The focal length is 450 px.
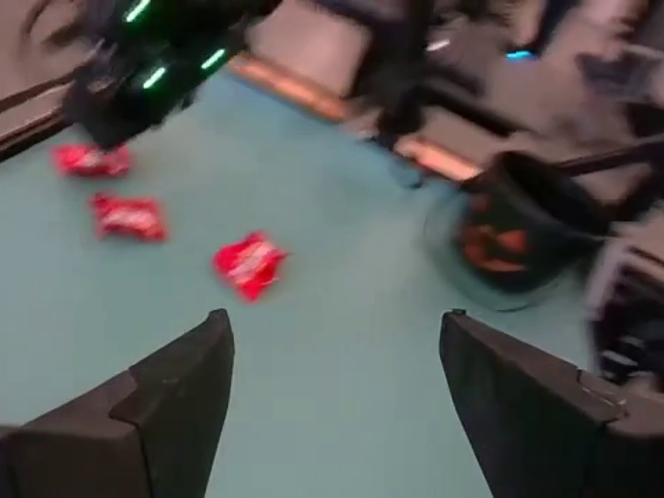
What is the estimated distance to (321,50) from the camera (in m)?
1.03

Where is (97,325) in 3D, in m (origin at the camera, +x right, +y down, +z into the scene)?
(-0.205, 0.067, 0.374)

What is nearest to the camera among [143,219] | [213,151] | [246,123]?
[143,219]

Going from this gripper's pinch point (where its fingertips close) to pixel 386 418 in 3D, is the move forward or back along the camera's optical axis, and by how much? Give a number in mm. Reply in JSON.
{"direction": "forward", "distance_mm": 315}

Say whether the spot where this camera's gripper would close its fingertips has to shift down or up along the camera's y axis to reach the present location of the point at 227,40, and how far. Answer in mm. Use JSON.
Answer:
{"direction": "up", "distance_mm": 210}

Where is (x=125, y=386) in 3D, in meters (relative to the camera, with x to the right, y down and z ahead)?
(-0.032, 0.021, 0.066)

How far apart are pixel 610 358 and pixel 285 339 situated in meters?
0.47

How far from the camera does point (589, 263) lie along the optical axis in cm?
75.7

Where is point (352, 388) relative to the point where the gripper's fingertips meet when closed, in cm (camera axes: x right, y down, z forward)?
(1.7, 11.4, 32.4)

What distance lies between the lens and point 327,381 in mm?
429

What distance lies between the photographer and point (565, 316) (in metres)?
0.66

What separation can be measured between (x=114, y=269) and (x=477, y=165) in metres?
0.67

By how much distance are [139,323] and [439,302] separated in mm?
360

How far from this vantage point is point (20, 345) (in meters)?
0.34

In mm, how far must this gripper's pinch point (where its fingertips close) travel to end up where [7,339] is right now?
349

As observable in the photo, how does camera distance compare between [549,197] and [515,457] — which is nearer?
[515,457]

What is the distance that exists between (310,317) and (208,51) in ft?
0.92

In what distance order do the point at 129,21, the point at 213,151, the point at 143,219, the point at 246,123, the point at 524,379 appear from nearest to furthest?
1. the point at 524,379
2. the point at 129,21
3. the point at 143,219
4. the point at 213,151
5. the point at 246,123

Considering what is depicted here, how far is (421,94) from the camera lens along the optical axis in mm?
646

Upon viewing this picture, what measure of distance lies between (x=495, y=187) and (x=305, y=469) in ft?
1.30

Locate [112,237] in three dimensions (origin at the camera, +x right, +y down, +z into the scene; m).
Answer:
(-0.227, -0.012, 0.447)

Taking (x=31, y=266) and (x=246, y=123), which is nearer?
(x=31, y=266)

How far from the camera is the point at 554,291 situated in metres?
0.69

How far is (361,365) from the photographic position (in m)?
0.46

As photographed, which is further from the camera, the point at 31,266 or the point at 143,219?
the point at 143,219

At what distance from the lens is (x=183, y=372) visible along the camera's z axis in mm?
72

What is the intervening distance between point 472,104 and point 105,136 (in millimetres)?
833
